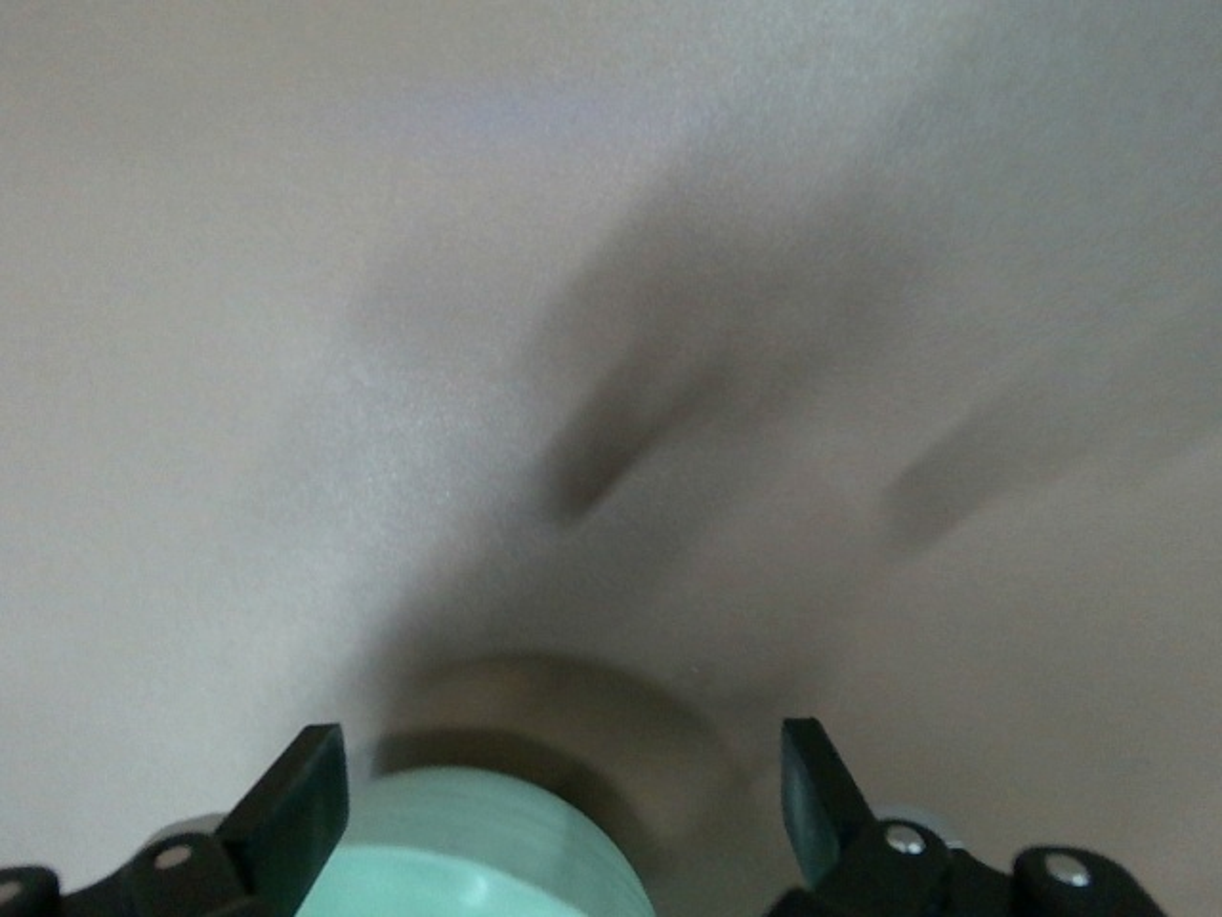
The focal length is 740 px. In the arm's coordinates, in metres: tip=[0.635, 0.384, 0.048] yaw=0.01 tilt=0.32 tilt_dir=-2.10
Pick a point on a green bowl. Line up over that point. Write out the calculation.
Green bowl: at (443, 841)
Spot straight below the gripper: (604, 610)
Offset right in the image: about -0.031 m
Offset up in the image: about -0.039 m
Image right, in the arm's axes = (cos(yaw), sin(yaw)) = (cos(0.01), sin(0.01)) = (1.000, 0.010)
Image up, in the arm's axes = (-sin(yaw), cos(yaw)) = (-0.010, 1.000)
Move = offset right * image right + offset up * image up = -0.031 * (1.000, 0.010) + (-0.039) * (-0.010, 1.000) = (-0.031, -0.039) m
New position = tip + move = (0.635, 0.384) + (-0.031, -0.039) = (0.604, 0.345) m
Length of the move = sqrt((-0.031)^2 + (-0.039)^2) = 0.050 m
Already lined up (within 0.02 m)? 0.050 >= 0.02, so no
